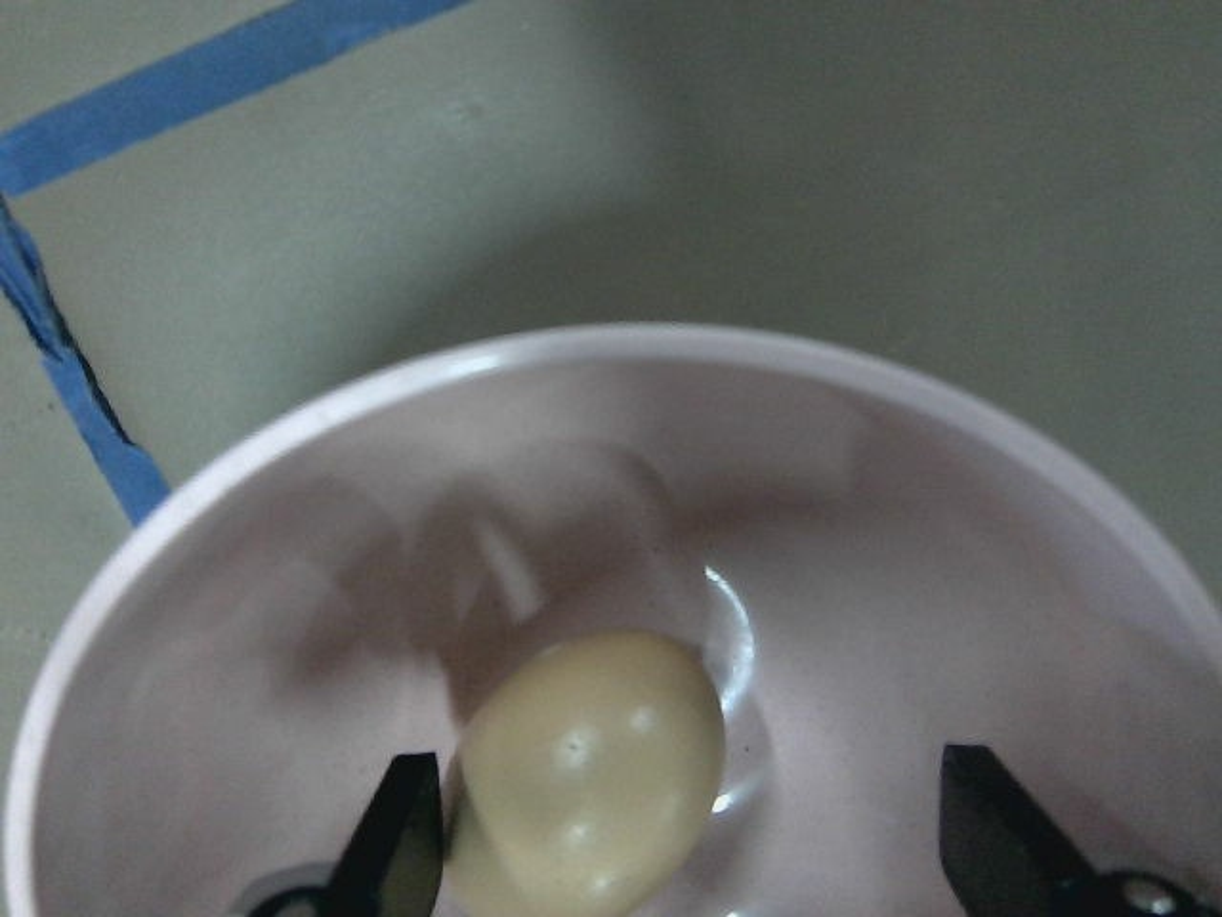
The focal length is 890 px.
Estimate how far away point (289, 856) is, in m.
0.147
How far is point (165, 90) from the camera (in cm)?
14.2
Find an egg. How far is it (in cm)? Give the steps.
Position in the image: (587, 768)
Edges: (453, 773), (720, 773)
Span in the image = 720 - 453 = 267 px
True span ≈ 4.4 cm
Distance from the camera = focal length × true span / span in the image = 890 × 4.4 / 267 = 14.7 cm
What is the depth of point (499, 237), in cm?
15.1
